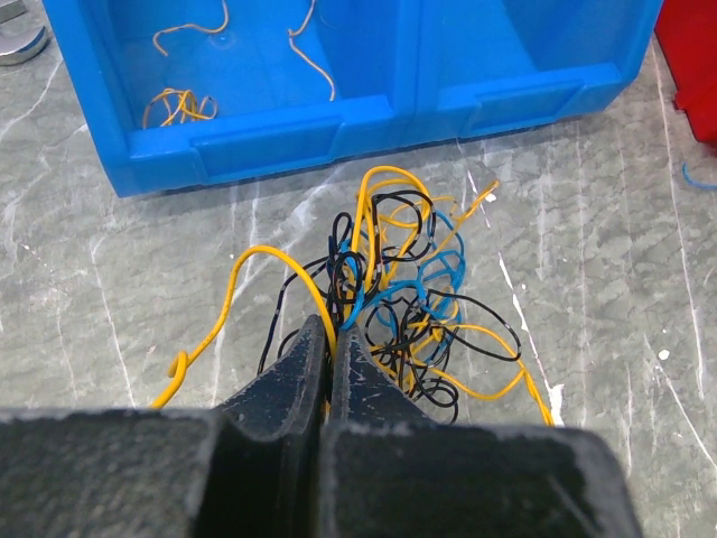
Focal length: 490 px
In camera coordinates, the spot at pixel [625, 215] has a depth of thirteen inches.
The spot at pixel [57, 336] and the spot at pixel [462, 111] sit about nine inches from each other.
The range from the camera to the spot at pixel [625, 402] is eleven inches.
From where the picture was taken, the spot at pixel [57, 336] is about nine inches away.
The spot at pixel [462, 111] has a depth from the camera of ten inches.
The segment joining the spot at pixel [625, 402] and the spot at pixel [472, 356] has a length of four inches.
